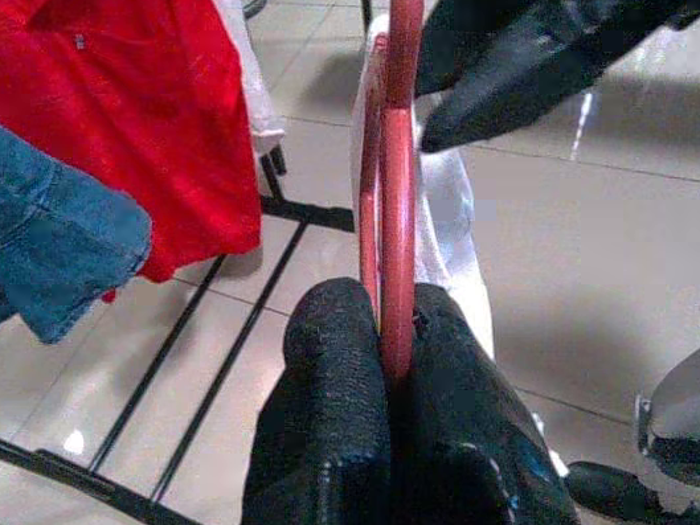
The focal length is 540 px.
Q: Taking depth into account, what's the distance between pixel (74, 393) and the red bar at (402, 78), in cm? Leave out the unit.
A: 110.9
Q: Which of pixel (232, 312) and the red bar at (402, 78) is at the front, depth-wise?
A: red bar at (402, 78)
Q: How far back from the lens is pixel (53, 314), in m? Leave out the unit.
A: 0.544
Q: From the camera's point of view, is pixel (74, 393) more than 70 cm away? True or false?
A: true
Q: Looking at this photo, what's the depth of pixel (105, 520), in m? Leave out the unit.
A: 0.855
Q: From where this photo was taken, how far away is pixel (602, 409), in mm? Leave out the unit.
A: 828
